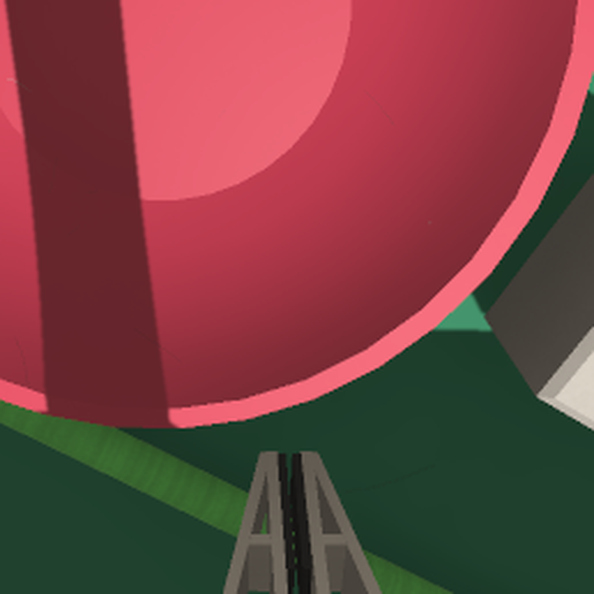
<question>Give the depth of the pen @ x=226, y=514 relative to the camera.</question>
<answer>Estimated at 0.150 m.</answer>
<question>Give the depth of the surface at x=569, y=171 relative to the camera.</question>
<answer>Estimated at 0.139 m.</answer>
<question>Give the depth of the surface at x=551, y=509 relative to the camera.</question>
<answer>Estimated at 0.160 m.</answer>
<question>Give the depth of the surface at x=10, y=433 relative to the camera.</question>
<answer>Estimated at 0.152 m.</answer>
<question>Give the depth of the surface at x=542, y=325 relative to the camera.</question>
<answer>Estimated at 0.127 m.</answer>
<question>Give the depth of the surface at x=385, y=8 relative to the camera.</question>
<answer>Estimated at 0.123 m.</answer>
